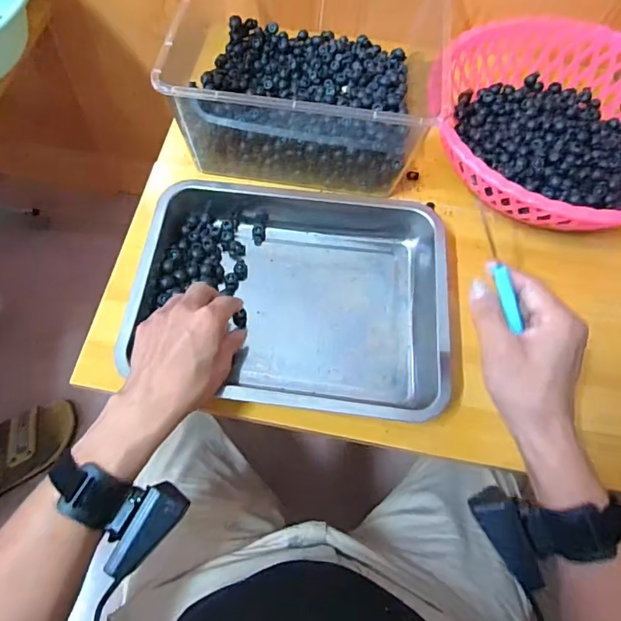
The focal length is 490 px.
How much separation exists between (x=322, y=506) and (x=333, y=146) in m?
0.637

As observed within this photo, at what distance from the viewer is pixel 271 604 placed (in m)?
0.416

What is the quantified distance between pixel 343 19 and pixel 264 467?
0.745m

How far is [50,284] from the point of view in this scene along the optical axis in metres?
1.047

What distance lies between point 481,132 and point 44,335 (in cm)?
95.9

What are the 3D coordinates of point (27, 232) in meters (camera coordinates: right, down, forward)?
(-0.610, -0.168, 0.997)

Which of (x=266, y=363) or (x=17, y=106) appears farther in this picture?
(x=17, y=106)

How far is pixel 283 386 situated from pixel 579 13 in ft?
2.058

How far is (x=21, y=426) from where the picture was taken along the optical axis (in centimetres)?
88.1

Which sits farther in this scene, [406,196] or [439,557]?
[406,196]

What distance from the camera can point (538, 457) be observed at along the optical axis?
0.370 meters

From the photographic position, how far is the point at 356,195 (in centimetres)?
59.1

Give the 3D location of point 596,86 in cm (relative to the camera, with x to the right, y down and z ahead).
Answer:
(36.3, -28.8, 65.0)

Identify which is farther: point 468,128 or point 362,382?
point 468,128

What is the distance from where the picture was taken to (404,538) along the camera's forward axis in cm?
58.0

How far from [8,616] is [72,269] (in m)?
0.887

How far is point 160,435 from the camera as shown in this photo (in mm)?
379

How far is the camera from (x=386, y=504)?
634 millimetres

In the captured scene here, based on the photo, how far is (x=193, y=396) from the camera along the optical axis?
1.314 ft

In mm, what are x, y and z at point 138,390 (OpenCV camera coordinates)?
(-139, 64, 385)

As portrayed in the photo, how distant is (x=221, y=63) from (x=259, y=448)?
2.089 feet

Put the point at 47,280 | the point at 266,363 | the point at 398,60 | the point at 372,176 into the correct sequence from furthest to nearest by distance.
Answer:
the point at 47,280 > the point at 398,60 > the point at 372,176 > the point at 266,363

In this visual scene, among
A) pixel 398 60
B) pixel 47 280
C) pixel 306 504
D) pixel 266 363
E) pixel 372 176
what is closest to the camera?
pixel 266 363
